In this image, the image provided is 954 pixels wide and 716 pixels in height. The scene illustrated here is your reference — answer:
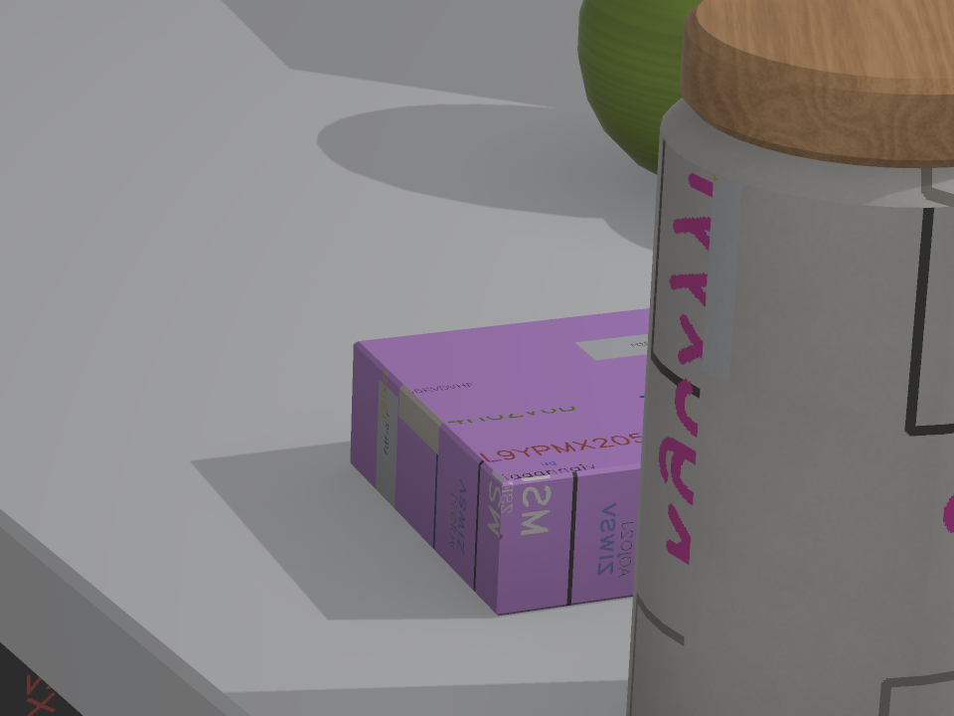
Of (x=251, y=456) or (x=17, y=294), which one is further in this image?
(x=17, y=294)

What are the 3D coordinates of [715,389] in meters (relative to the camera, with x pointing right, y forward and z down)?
(0.040, 0.643, 0.005)

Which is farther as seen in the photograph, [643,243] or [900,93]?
[643,243]

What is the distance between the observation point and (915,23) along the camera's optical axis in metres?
0.647

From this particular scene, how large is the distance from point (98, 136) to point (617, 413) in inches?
11.15

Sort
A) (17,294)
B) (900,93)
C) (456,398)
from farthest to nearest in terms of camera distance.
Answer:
(17,294)
(456,398)
(900,93)

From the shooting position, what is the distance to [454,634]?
29.17 inches

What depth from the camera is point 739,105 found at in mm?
629

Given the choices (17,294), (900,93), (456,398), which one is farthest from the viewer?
(17,294)

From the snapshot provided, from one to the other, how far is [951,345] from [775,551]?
4.6 cm

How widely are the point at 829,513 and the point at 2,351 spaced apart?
0.934 feet

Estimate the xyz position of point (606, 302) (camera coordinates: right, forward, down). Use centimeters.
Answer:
(3.1, 91.4, -1.3)

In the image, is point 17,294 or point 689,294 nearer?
point 689,294

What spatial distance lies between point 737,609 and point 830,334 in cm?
5.3

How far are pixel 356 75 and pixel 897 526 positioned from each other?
18.14 inches

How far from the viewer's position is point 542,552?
74.7 cm

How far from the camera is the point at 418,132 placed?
1030mm

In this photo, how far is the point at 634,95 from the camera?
0.962m

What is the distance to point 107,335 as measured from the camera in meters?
0.882

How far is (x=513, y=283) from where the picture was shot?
0.924 meters

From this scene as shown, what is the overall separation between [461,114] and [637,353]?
0.253m

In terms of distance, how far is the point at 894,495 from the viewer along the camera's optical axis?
2.094ft

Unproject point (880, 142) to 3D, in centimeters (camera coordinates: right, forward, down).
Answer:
(6.5, 61.9, -3.4)
